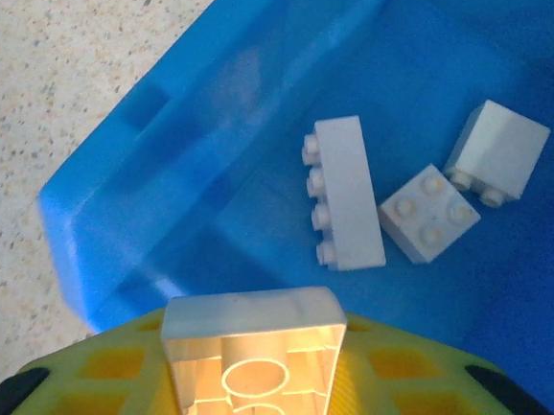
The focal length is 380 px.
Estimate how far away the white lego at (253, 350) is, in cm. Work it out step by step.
Physical size ≈ 3.2 cm
Edge pixels: (164, 350), (339, 350)
Size in pixels = 339 − 164 = 175 px
Depth = focal length × physical size / size in pixels = 380 × 3.2 / 175 = 6.9 cm
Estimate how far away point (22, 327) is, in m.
0.186
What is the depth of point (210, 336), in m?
0.064
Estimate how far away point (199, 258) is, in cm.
18.8
